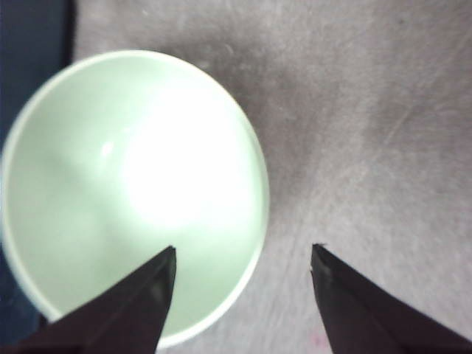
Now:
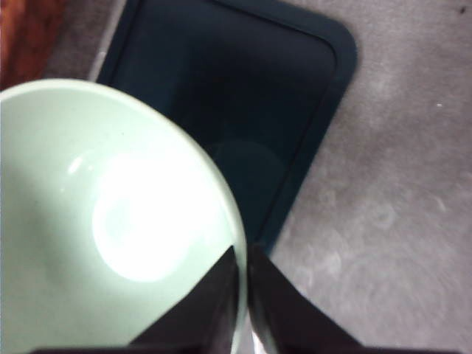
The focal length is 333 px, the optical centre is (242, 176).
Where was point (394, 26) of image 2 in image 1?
out of view
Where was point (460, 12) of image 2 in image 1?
out of view
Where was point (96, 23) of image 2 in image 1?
out of view
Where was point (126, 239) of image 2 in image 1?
out of view
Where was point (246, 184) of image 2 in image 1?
hidden
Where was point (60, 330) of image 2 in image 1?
out of view
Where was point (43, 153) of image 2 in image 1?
out of view
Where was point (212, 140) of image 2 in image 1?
out of view
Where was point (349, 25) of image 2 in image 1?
out of view
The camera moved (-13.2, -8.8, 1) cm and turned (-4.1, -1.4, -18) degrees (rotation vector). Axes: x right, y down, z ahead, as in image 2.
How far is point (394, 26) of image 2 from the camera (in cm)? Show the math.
In image 1: out of view, so can't triangulate
Estimated depth ≈ 19.6 cm
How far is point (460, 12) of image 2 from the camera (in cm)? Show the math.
In image 1: out of view, so can't triangulate
Estimated depth ≈ 18.8 cm
